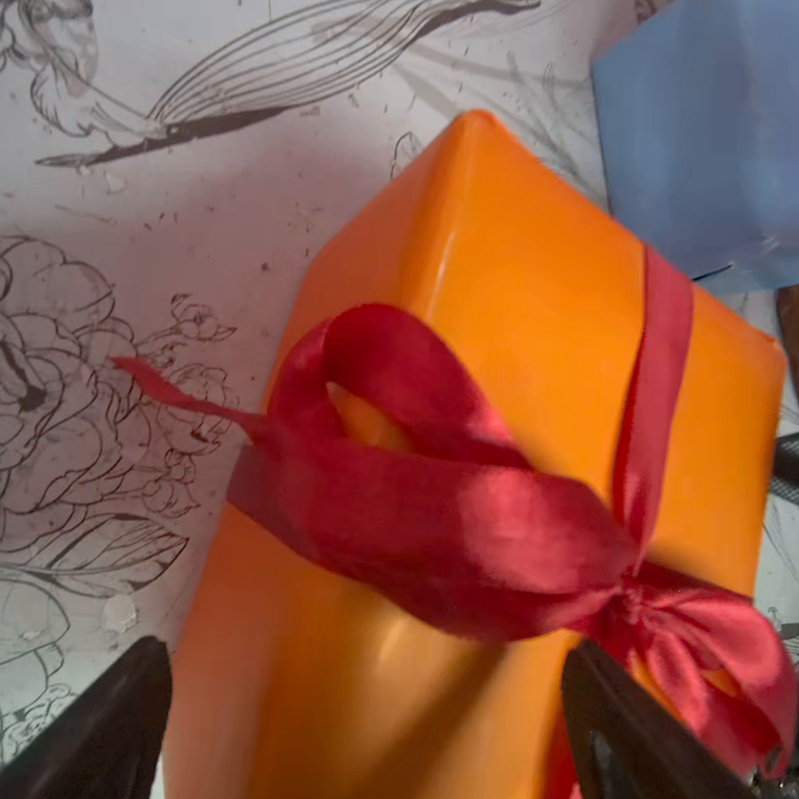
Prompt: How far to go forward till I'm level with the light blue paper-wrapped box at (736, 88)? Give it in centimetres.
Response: 20.4 cm

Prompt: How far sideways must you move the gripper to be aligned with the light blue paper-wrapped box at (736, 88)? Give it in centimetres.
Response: Right: 17.4 cm

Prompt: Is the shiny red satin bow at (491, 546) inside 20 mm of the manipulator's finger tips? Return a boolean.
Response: False

